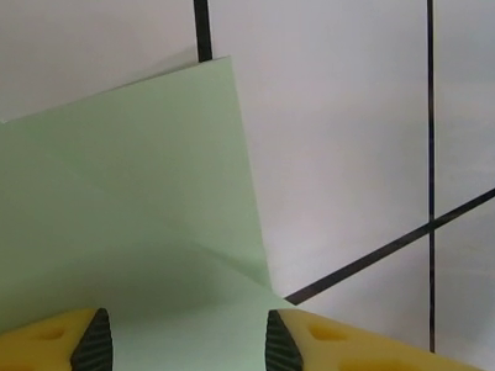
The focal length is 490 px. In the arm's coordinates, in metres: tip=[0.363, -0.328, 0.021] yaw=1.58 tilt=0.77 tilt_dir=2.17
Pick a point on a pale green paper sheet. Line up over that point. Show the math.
Pale green paper sheet: at (22, 243)
Going straight down, the gripper lands at: (152, 312)
Offset right in the picture ≈ -0.028 m
Offset up in the picture ≈ 0.019 m
Picture right, in the arm's axes = (cos(yaw), sin(yaw)) = (cos(1.58), sin(1.58)) = (-0.009, 1.000)
Picture up, in the arm's axes = (-sin(yaw), cos(yaw)) = (-1.000, -0.009)
Move = offset right × picture right + offset up × picture up = -0.028 × (-0.009, 1.000) + 0.019 × (-1.000, -0.009) = (-0.019, -0.028) m
Target = tip + move = (0.363, -0.328) + (-0.019, -0.028) = (0.344, -0.356) m
Length of the move = √((-0.019)² + (-0.028)²) = 0.034 m
Lined up already (within 0.02 m)? 0.034 ≥ 0.02, so no
